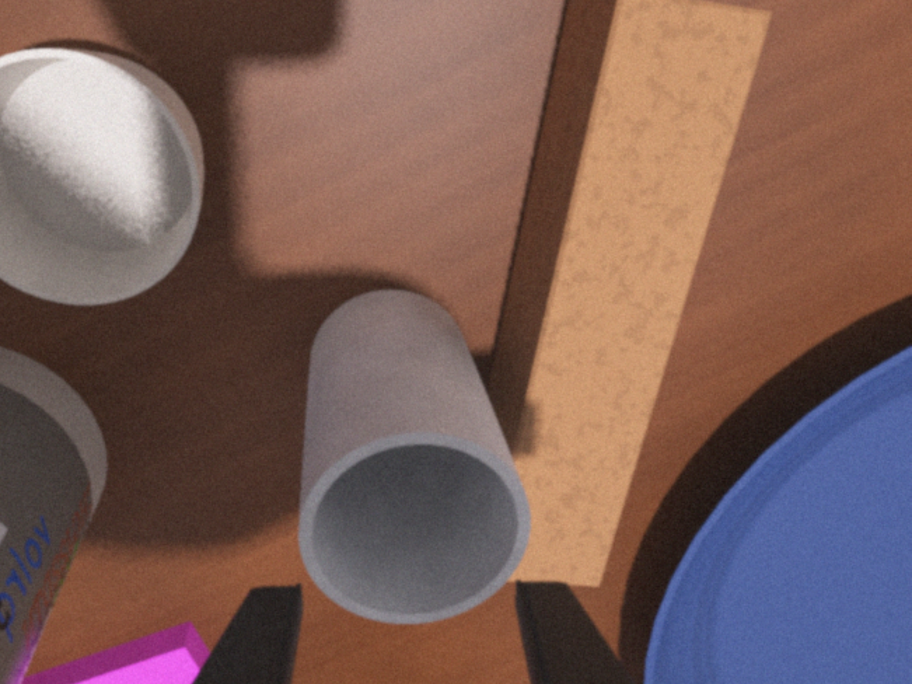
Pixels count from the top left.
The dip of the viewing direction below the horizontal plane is 65°.
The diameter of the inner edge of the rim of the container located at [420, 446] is 1.4 in.
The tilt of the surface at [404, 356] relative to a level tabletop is 89°.
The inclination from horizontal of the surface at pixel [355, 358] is 89°.
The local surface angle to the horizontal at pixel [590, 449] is 0°.
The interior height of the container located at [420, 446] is 2.5 in.
